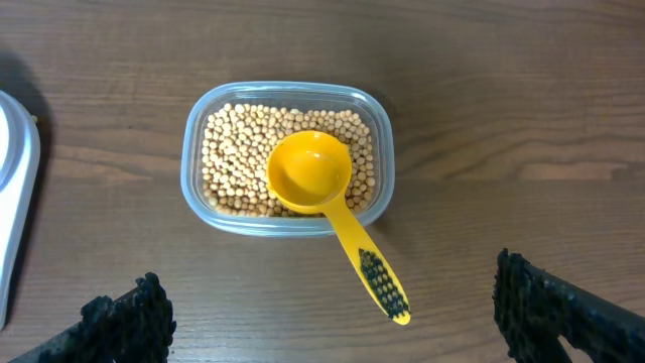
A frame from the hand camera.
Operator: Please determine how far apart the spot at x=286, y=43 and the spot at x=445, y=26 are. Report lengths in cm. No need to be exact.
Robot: 19 cm
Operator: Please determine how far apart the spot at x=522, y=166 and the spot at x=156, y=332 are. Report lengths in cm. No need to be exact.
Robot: 36 cm
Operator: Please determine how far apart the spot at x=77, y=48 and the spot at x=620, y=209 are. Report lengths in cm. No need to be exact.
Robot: 59 cm
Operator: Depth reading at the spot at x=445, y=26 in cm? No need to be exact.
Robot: 38 cm
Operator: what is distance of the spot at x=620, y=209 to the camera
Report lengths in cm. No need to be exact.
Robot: 33 cm
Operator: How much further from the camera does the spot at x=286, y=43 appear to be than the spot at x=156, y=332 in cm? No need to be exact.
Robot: 27 cm
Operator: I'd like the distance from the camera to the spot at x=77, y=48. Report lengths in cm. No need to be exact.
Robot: 34 cm
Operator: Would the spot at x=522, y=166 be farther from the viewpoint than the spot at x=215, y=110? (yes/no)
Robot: Yes
